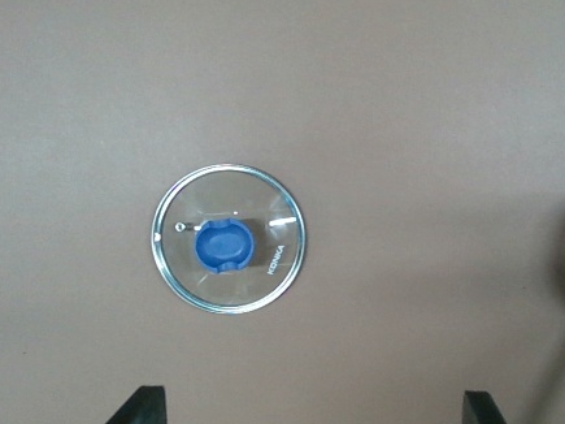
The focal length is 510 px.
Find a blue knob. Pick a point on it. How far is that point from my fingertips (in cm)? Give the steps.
Where the fingertips would meet: at (315, 419), depth ≈ 16.4 cm
Blue knob: at (222, 239), depth ≈ 53.7 cm
Forward = object depth - fingertip depth = 53.7 - 16.4 = 37.3 cm
Right of the fingertips ≈ -12.2 cm
Down from the fingertips ≈ -5.1 cm
Straight-line distance = √(forward² + right² + down²) = √(37.3² + (-12.2)² + (-5.1)²) = 39.6 cm
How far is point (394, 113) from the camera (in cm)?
58.6
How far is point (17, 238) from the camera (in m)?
0.563
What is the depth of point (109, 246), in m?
0.573
